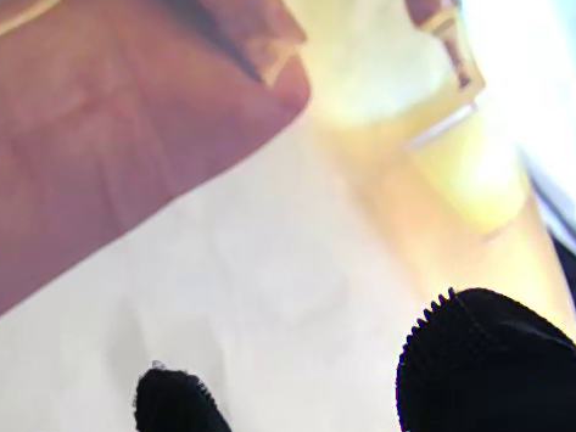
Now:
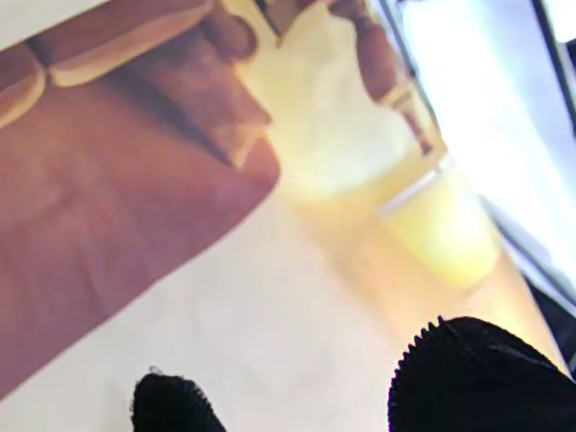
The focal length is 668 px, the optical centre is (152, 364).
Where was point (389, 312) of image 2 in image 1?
[407, 250]
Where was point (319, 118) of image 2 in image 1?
[356, 40]
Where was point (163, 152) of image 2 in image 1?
[192, 63]
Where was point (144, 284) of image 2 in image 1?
[163, 200]
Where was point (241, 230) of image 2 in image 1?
[266, 152]
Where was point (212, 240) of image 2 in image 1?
[235, 160]
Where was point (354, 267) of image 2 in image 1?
[377, 200]
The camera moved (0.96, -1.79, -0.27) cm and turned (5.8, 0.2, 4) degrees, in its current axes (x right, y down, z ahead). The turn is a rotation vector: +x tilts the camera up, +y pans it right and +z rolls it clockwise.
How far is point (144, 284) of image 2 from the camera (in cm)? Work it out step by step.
Match in image 1: (163, 200)
Lens distortion: small
With the camera's turn undone = (163, 200) rotated by (-5.8, -0.2, -4) degrees = (152, 270)
Disparity in y = 270 - 284 = -14 px
Pixels from centre = 270 - 364 = -94 px
Depth = (focal length × move down - pixels from centre × move ahead) / disparity = (668 × (-1.79) - (-94) × (-0.27)) / (-14) = (-1195.72 - 25.38) / (-14) = -1221.1 / (-14) = 87.2 cm
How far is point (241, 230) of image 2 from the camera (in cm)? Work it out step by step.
Match in image 1: (266, 152)
Lens distortion: small
With the camera's turn undone = (266, 152) rotated by (-5.8, -0.2, -4) degrees = (248, 217)
Disparity in y = 217 - 230 = -13 px
Pixels from centre = 217 - 364 = -147 px
Depth = (focal length × move down - pixels from centre × move ahead) / disparity = (668 × (-1.79) - (-147) × (-0.27)) / (-13) = (-1195.72 - 39.69) / (-13) = -1235.41 / (-13) = 95.0 cm
